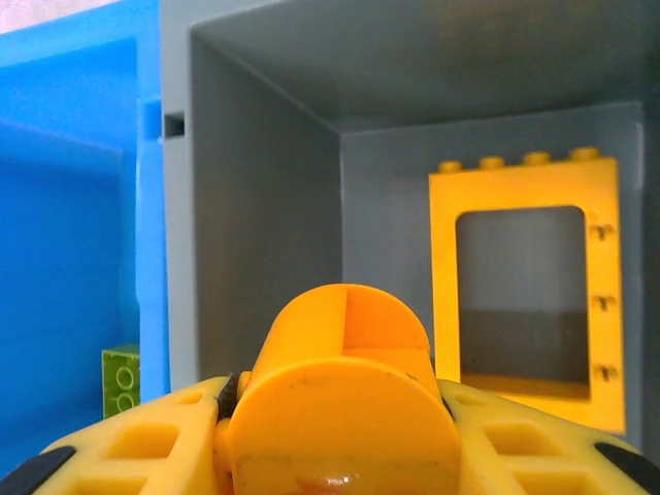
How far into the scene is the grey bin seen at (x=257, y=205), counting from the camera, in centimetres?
13.7 centimetres
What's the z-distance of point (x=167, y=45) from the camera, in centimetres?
10.7 centimetres
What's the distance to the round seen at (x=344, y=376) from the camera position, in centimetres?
6.2 centimetres
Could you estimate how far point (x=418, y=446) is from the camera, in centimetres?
6.3 centimetres
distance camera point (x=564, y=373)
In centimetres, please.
17.3 centimetres
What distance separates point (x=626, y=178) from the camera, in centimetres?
16.5 centimetres
